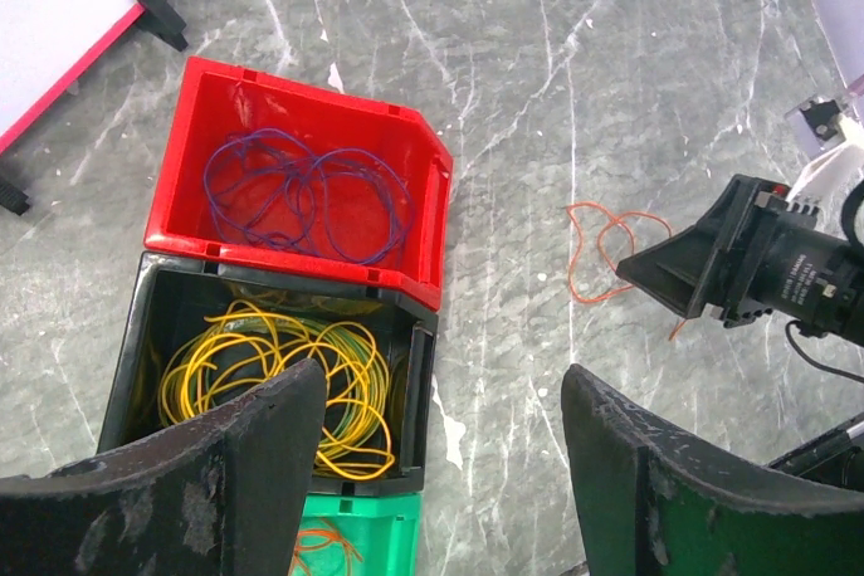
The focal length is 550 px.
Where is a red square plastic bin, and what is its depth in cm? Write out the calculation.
Location: (237, 101)
Edges: (166, 151), (446, 211)
Size in the image = √((446 - 166)² + (211 - 151)²) = 286 px
True size ≈ 18.2 cm
Distance = focal length · true size / size in the image = 550 · 18.2 / 286 = 35.0 cm
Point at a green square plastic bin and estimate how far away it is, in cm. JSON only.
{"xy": [385, 575], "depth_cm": 33.8}
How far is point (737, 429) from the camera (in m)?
0.493
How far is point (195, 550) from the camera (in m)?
0.077
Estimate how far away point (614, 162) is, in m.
0.503
